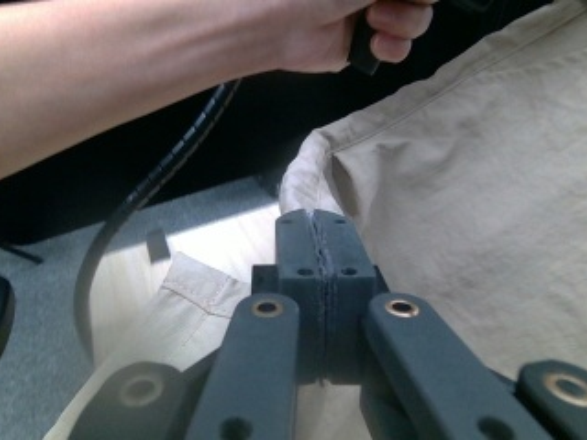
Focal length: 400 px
The point at 233,226 and the point at 510,409: which is further from the camera? Answer in JSON. Answer: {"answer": "point at 233,226"}
What's the depth to the point at 307,259? Answer in millimeters. Answer in JSON. Answer: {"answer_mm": 87}
please estimate depth for the point at 164,263
Answer in millimeters. Answer in JSON. Answer: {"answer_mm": 392}
